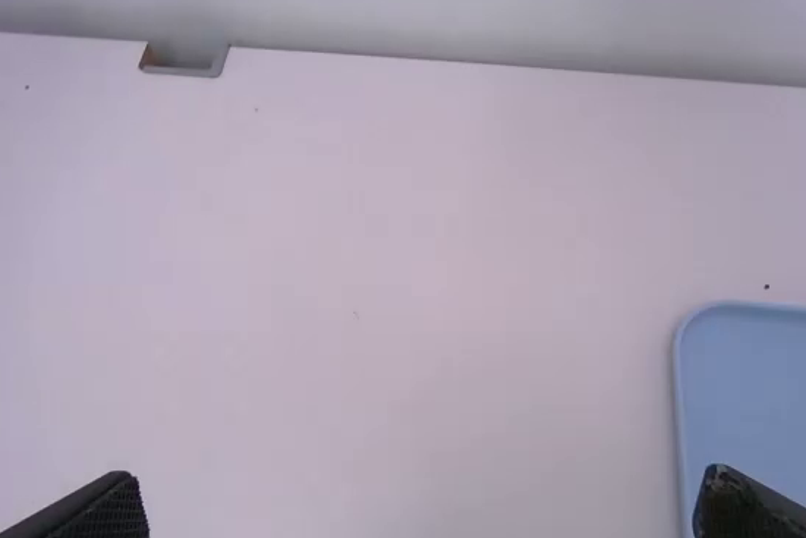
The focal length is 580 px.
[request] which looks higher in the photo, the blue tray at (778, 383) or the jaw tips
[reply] In the photo, the blue tray at (778, 383) appears higher than the jaw tips.
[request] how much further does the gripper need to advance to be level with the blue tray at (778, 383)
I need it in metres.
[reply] The fingertips would draw level with the blue tray at (778, 383) after a forward move of 0.198 m.
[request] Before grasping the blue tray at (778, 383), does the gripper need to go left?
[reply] no
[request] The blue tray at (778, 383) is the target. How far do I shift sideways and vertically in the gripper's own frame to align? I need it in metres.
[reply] In the end effector's frame, pointing the fingers straight at the blue tray at (778, 383) calls for a shift of 0.205 m to the right and 0.115 m down.
